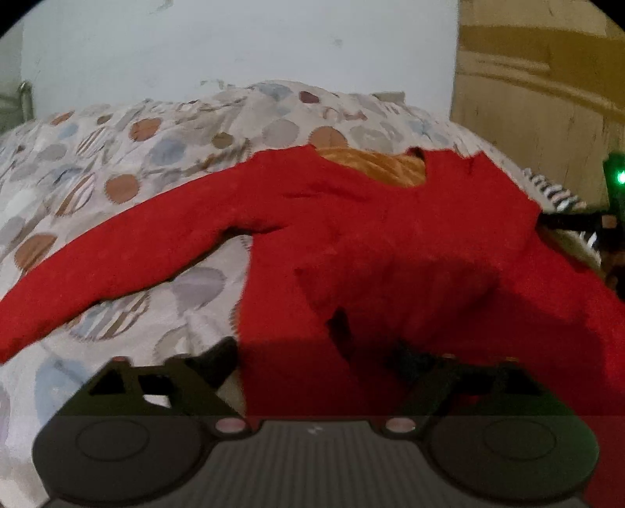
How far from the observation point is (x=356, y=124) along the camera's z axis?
0.43 metres

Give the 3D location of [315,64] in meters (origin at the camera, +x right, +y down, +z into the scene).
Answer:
(-0.004, -0.894, 1.022)

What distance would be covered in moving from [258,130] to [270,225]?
235 millimetres

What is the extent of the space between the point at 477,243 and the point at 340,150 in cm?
21.0

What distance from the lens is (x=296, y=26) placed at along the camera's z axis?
0.90m

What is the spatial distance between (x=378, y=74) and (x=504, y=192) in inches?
43.24

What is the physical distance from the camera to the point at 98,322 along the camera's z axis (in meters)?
0.17

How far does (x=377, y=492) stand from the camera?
0.126ft

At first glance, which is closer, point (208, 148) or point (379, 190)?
point (379, 190)

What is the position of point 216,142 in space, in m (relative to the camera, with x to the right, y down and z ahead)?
(-0.149, -0.193, 0.385)

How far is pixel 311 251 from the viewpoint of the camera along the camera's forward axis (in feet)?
0.68

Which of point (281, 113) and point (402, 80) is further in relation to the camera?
point (402, 80)

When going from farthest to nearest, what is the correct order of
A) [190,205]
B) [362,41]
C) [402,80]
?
[402,80] > [362,41] > [190,205]

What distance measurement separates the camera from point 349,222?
244 mm

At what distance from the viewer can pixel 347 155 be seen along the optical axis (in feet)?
1.13

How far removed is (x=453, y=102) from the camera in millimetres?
1146

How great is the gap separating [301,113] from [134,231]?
322 mm

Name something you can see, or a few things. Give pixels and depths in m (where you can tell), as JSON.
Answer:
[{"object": "bedspread", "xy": [164, 156], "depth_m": 0.347}, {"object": "red long-sleeved sweater", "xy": [391, 242]}]
